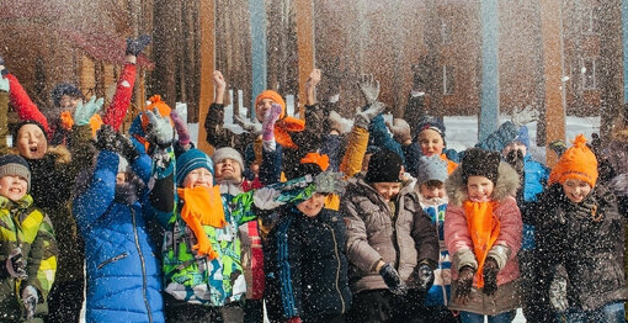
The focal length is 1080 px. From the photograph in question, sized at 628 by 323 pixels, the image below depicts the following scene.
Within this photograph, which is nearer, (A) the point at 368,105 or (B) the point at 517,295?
(B) the point at 517,295

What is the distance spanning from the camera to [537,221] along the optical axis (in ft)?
19.3

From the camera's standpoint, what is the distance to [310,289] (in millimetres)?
5993

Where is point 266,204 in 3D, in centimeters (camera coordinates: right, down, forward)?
(-26, 23, 591)

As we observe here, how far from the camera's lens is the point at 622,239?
5.78 m

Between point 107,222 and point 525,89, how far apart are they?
2884cm

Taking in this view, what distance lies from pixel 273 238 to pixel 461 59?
105 feet

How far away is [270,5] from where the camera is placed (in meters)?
36.3

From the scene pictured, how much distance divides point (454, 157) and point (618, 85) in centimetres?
1240

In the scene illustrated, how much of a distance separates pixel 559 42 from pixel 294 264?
30.0 feet

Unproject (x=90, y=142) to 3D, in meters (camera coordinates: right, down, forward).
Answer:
(-1.28, -0.11, 6.16)

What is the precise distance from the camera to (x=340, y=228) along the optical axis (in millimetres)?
6078

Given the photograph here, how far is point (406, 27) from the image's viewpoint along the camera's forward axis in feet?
120

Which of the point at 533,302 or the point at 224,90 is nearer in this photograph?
the point at 533,302

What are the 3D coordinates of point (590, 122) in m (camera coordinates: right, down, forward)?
(7.81, -1.10, 31.09)

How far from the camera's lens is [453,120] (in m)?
31.0

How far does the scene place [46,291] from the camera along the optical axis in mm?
5471

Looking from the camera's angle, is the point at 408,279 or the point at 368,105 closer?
the point at 408,279

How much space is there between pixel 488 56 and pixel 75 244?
955 cm

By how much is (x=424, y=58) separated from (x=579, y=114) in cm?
762

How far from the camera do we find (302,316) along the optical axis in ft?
19.8
